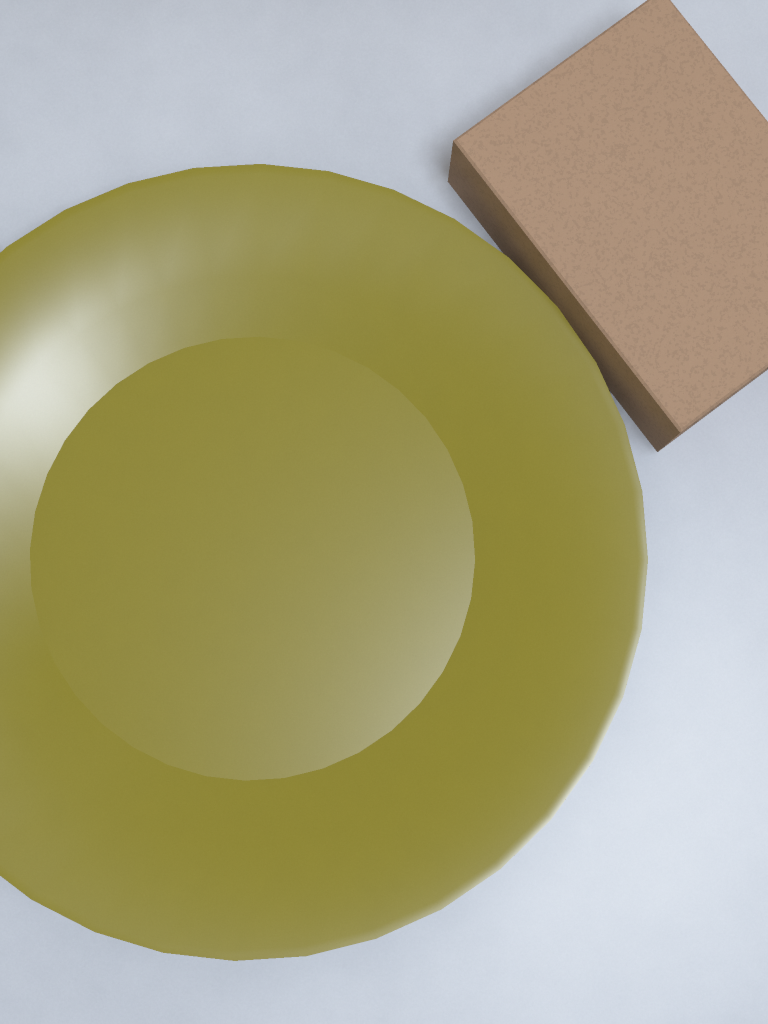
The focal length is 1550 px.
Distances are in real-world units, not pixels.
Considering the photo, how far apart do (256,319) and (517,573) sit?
113 mm

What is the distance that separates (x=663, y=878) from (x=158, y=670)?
166mm

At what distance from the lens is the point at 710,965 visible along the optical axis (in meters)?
0.468

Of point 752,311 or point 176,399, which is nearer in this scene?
point 752,311

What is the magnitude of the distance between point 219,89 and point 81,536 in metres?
0.151

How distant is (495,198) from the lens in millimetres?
459

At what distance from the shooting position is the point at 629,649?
460 millimetres

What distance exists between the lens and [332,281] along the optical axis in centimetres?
48.1

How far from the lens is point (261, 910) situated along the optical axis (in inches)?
17.89

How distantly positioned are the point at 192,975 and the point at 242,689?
0.087m

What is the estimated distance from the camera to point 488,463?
478 mm

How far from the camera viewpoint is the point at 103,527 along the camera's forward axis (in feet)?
1.571

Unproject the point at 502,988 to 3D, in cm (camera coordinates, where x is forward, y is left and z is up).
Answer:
(46.7, -3.6, -14.4)

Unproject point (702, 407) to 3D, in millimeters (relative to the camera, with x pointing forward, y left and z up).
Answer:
(448, -92, 30)

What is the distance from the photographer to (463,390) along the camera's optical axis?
0.479m

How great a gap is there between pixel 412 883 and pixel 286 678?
0.236 ft

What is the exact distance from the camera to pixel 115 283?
1.573ft

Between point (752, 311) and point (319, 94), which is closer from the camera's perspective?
point (752, 311)

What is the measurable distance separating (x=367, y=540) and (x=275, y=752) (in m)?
0.070

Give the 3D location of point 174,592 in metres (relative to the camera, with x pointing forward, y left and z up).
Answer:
(0.477, 0.064, -0.025)
